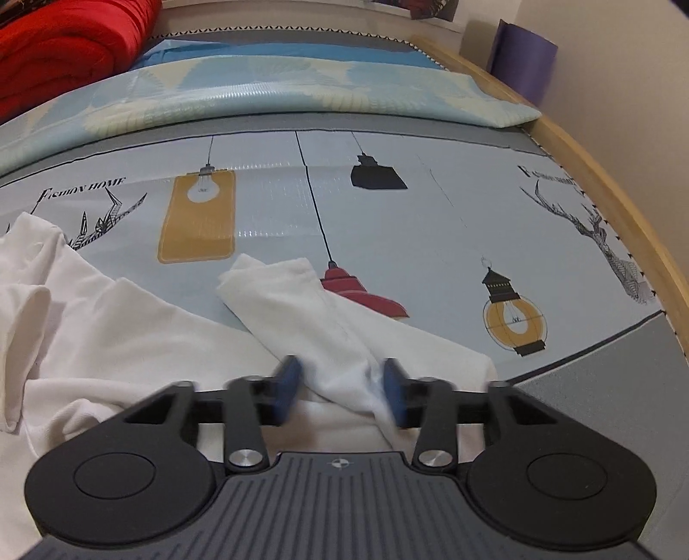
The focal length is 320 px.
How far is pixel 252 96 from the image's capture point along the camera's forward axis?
365 millimetres

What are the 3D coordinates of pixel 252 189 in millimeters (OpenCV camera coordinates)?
(-78, -88, 269)

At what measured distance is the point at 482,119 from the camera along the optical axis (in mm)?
454

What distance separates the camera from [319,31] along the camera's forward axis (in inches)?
31.49

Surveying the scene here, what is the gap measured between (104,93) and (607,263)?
80.7 centimetres

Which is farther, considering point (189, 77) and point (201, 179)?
point (189, 77)

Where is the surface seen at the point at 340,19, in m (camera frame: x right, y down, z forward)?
(-0.002, -0.886, 0.791)

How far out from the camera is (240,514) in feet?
0.138

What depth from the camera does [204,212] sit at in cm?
24.5

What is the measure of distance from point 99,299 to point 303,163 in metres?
0.229

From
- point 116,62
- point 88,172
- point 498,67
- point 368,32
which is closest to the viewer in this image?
point 88,172

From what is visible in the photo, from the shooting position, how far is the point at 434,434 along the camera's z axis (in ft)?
0.216

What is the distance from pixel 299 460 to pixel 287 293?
115 mm

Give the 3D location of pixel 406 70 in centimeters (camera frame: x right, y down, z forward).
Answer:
(14.0, -46.6, 56.4)

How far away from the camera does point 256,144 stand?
1.036ft

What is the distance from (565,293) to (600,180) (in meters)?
0.291

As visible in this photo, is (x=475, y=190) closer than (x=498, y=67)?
Yes

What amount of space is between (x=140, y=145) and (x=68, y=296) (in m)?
0.227

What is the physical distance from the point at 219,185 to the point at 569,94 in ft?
3.405

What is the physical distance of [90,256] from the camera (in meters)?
0.201

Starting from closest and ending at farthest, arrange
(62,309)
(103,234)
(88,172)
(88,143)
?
1. (62,309)
2. (103,234)
3. (88,172)
4. (88,143)

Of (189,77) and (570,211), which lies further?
(189,77)

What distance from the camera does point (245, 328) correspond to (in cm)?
16.9
